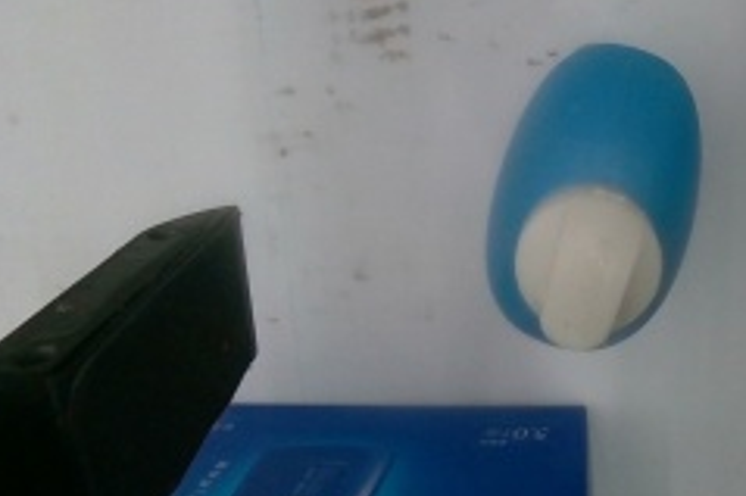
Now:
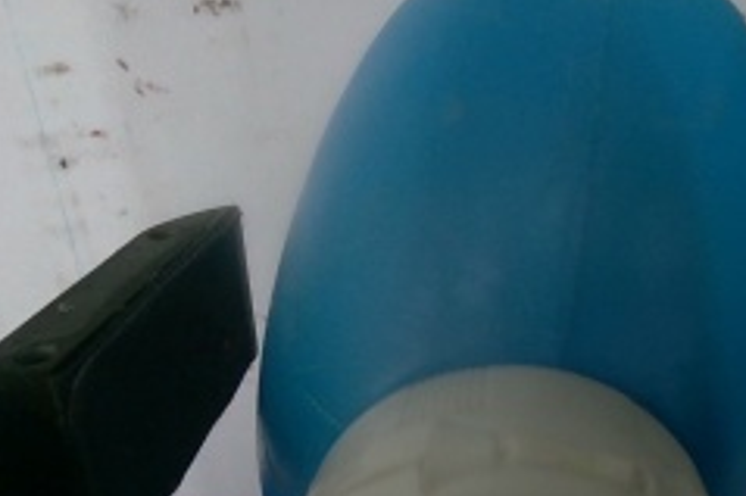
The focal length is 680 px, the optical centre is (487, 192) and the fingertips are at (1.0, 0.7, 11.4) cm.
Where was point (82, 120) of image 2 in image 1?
[299, 125]
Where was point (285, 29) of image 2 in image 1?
[437, 73]
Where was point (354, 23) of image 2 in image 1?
[482, 71]
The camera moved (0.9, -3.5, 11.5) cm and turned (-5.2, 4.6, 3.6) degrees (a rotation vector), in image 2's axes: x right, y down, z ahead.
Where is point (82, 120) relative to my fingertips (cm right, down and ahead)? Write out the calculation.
Match in image 1: (299, 125)
Lens distortion: small
Corrected for the turn = (299, 125) rotated by (5.2, -4.6, -3.6) degrees = (230, 74)
Shift in x = 230 − 82 = 148 px
Pixels from centre = 230 − 487 = -257 px
Depth = (focal length × move right − pixels from centre × move ahead) / shift = (680 × 0.9 − (-257) × 11.5) / 148 = (612 − (-2955.5)) / 148 = 3567.5 / 148 = 24.1 cm
Right of the camera ≈ -14.5 cm
Down from the camera ≈ -2.6 cm
From the fingertips = (right, down, depth) − fingertips = (-14.5, -2.6, 24.1) − (1.0, 0.7, 11.4) = (-15.5, -3.3, 12.7) cm
Between the fingers? no
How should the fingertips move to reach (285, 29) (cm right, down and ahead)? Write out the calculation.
Match in image 1: (437, 73)
Lens distortion: small
Corrected for the turn = (437, 73) rotated by (5.2, -4.6, -3.6) degrees = (370, 12)
Shift in x = 370 − 285 = 85 px
Pixels from centre = 370 − 487 = -117 px
Depth = (focal length × move right − pixels from centre × move ahead) / shift = (680 × 0.9 − (-117) × 11.5) / 85 = (612 − (-1345.5)) / 85 = 1957.5 / 85 = 23.0 cm
Right of the camera = (x − centre x) × depth / focal length = (285 − 487) × 23.0 / 680 = -6.8 cm
Down from the camera = (y − centre y) × depth / focal length = (29 − 192) × 23.0 / 680 = -5.5 cm
From the fingertips = (right, down, depth) − fingertips = (-6.8, -5.5, 23.0) − (1.0, 0.7, 11.4) = (-7.8, -6.2, 11.6) cm
Between the fingers? no
